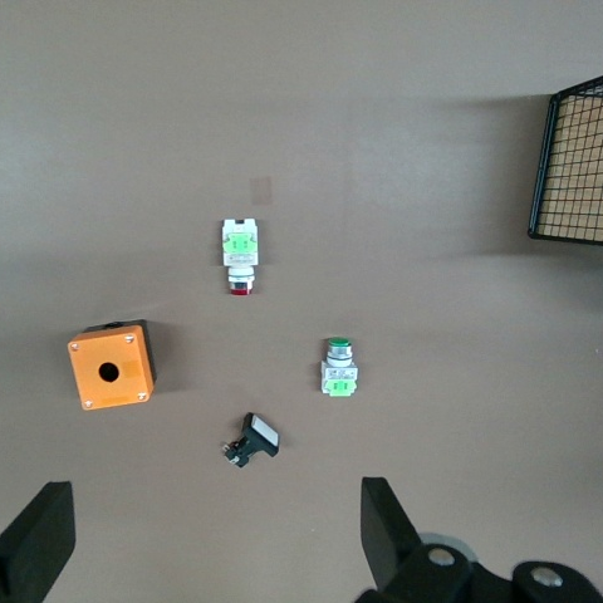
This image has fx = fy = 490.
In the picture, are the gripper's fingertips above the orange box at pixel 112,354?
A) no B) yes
A
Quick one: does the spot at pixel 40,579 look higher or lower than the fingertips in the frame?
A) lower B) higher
A
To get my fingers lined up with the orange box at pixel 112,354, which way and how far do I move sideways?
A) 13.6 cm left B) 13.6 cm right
A
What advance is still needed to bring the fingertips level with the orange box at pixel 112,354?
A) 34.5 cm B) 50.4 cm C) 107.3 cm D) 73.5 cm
A
